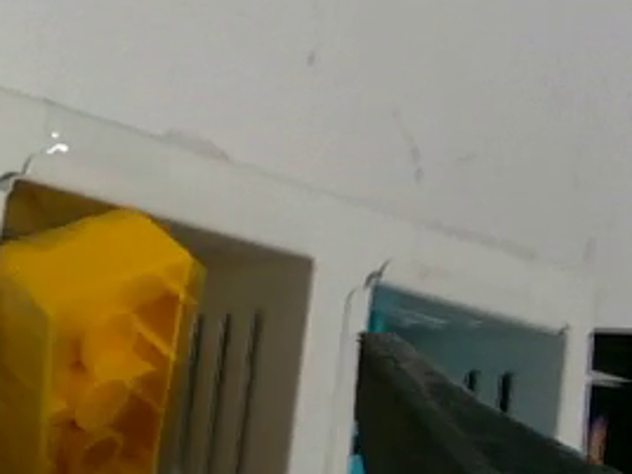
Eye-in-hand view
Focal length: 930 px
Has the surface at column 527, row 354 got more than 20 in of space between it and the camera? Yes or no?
no
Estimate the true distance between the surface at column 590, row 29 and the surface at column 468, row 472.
456 mm
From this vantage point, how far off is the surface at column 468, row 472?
90 mm
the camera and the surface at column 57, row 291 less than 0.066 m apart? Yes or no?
no
